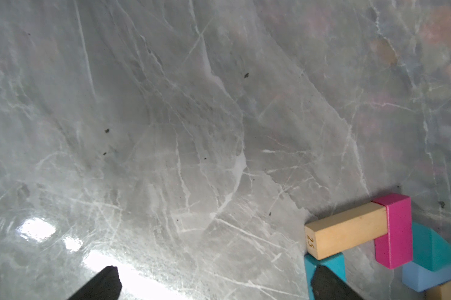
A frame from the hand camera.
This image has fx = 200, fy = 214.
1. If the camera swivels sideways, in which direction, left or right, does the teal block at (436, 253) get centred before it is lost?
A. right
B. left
A
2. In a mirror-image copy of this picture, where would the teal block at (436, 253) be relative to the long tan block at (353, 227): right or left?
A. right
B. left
B
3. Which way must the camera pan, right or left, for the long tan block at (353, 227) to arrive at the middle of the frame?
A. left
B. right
B
